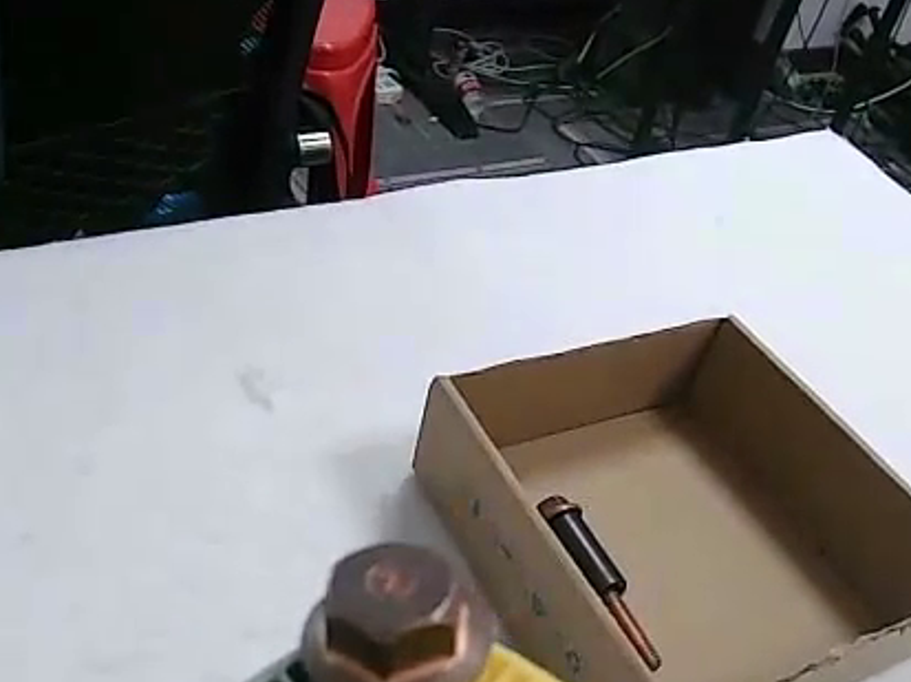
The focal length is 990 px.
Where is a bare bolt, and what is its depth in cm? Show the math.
Location: (398, 638)
Endpoints: (327, 595), (479, 671)
Size in the image = √((479 - 327)² + (671 - 595)²) = 170 px
Real size ≈ 1.9 cm
Depth = focal length × real size / size in the image = 990 × 1.9 / 170 = 11.1 cm
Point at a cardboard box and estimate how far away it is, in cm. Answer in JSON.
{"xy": [786, 563], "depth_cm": 39.9}
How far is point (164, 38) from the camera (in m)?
0.62
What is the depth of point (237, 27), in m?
0.66
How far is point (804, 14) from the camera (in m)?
2.44
